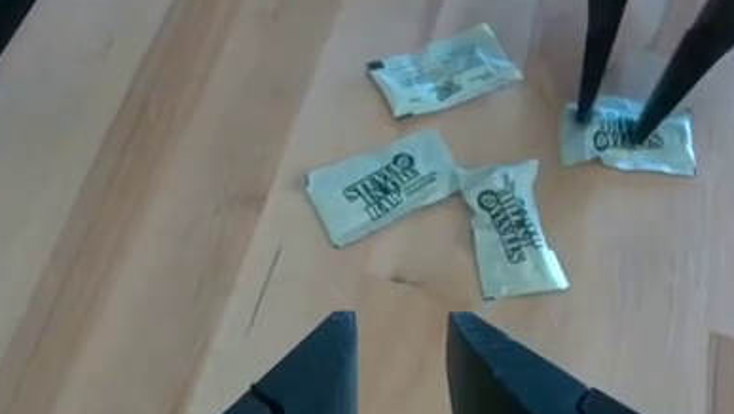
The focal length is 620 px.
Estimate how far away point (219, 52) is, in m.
0.279
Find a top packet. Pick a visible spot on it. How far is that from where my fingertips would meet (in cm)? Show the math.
Where the fingertips would meet: at (415, 345), depth ≈ 10.9 cm
Top packet: at (598, 139), depth ≈ 26.1 cm
Forward = object depth - fingertip depth = 26.1 - 10.9 = 15.2 cm
Right of the fingertips ≈ 9.2 cm
Down from the fingertips ≈ -6.1 cm
Total distance = √(forward² + right² + down²) = √(15.2² + 9.2² + (-6.1)²) = 18.8 cm
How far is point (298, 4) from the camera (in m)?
0.291
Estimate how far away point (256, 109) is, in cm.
26.7
